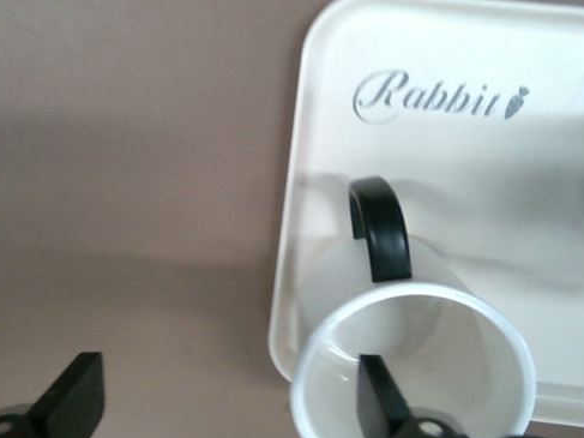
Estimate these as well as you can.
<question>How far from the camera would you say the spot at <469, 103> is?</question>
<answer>about 24.1 centimetres</answer>
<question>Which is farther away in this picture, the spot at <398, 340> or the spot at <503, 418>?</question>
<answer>the spot at <398, 340></answer>
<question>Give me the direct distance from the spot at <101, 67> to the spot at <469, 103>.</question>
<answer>about 19.2 centimetres</answer>
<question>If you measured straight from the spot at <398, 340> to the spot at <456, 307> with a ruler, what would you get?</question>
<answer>about 4.0 centimetres</answer>
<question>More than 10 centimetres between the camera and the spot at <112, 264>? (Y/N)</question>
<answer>Y</answer>
